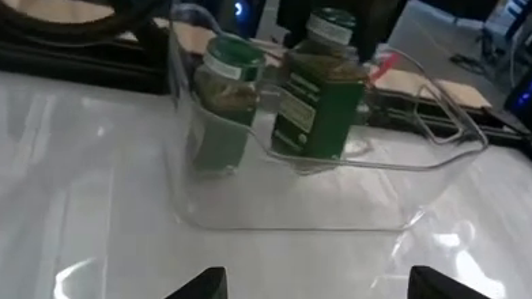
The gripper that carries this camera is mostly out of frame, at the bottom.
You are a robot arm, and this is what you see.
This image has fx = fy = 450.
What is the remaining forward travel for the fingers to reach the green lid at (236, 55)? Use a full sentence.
For the fingertips to be even with the green lid at (236, 55), the arm must advance 241mm.
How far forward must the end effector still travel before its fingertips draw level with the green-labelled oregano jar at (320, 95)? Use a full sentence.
Along where the gripper points, the separation between its tips and the green-labelled oregano jar at (320, 95) is 203mm.
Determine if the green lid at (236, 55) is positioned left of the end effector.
yes
